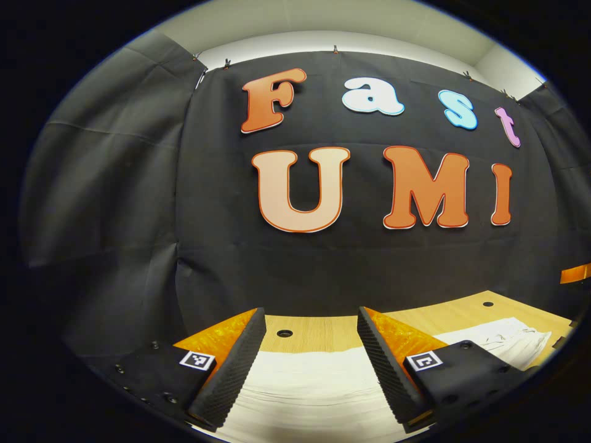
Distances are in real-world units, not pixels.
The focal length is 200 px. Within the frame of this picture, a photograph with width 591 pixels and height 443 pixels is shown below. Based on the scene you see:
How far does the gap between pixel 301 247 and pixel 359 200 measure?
263 millimetres

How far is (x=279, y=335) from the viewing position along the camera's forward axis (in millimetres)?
530

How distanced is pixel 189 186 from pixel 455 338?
1063mm

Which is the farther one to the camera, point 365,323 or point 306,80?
point 306,80

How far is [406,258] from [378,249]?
0.113 meters

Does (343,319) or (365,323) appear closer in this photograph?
(365,323)

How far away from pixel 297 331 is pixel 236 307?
27.1 cm

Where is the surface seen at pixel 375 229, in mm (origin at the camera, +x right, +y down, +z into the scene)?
(263, 30, 609)

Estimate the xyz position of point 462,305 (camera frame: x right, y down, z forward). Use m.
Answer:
(0.696, 0.403, 0.532)

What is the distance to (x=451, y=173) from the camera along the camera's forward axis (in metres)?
0.534

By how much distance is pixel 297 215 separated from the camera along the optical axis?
65.1cm

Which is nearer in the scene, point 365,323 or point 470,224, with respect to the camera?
point 365,323

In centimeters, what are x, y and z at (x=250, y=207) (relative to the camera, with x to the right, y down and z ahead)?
(-15.9, -5.6, 68.5)

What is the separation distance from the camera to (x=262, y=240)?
0.683 m

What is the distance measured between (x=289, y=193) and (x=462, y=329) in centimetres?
80.9

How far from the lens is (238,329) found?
10.5 cm

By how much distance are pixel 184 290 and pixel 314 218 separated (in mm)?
556

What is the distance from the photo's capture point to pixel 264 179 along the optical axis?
0.664 m

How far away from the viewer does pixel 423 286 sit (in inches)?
23.14

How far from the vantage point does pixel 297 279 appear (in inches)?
26.37

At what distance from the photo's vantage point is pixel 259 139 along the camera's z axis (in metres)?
0.656
